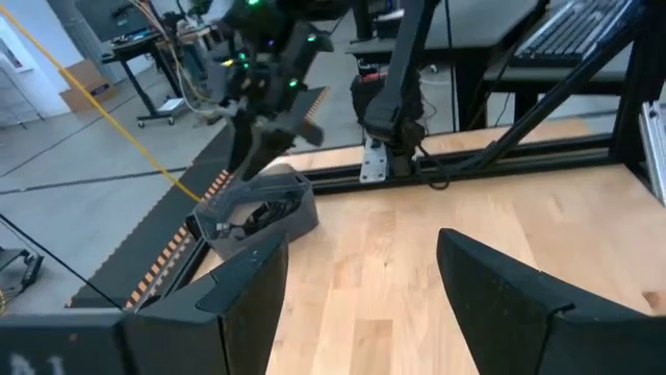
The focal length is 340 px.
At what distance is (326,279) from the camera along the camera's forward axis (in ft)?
1.674

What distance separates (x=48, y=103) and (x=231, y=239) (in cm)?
692.3

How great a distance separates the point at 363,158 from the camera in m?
0.720

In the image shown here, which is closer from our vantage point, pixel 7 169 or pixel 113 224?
pixel 113 224

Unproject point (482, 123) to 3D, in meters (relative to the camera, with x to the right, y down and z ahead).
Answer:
(0.388, -0.178, 0.887)

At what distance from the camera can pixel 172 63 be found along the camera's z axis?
4.235m

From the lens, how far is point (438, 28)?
95.6cm

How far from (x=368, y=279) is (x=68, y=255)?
2665mm

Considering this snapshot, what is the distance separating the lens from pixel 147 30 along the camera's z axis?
12.905 ft

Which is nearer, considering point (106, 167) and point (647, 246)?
point (647, 246)

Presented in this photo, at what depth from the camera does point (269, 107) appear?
399 millimetres

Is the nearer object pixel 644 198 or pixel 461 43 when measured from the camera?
pixel 644 198

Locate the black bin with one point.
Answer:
[293,220]

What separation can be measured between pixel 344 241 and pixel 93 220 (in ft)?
9.396

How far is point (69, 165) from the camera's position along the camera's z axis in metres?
3.860

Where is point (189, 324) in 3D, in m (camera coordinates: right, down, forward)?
(-0.021, 0.019, 0.048)

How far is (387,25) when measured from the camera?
3.332 ft

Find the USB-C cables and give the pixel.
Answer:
(255, 215)

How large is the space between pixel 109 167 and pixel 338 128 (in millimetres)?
2485
